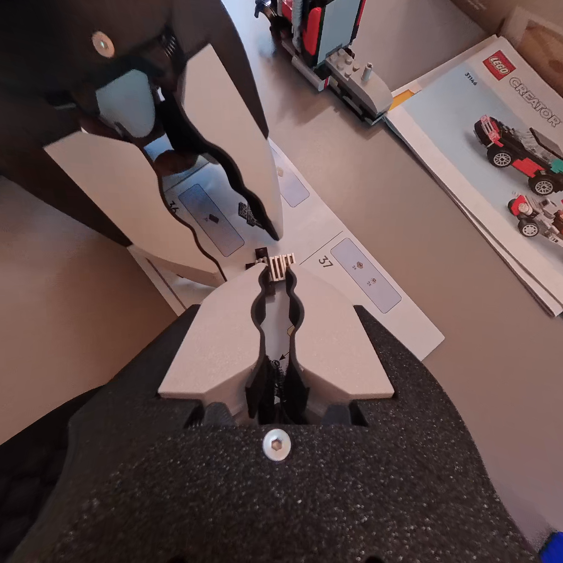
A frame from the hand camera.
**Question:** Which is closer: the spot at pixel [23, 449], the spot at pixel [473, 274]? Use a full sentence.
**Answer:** The spot at pixel [23, 449] and the spot at pixel [473, 274] differ in depth, and the closer of them is the spot at pixel [23, 449].

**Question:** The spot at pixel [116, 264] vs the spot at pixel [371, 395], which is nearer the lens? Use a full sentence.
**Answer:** Between the spot at pixel [371, 395] and the spot at pixel [116, 264], the nearer to the camera turns out to be the spot at pixel [371, 395].

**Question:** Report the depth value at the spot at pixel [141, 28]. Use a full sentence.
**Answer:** Seen from the camera, the spot at pixel [141, 28] lies at a depth of 3.1in.

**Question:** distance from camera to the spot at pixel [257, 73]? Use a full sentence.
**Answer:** The distance between the lens and the spot at pixel [257, 73] is 7.4in.

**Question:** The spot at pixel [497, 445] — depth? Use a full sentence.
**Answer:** Measured from the camera, the spot at pixel [497, 445] is 5.6in away.

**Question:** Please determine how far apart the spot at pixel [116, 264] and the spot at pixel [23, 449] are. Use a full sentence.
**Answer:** The real-world distance between the spot at pixel [116, 264] and the spot at pixel [23, 449] is approximately 4.2in.

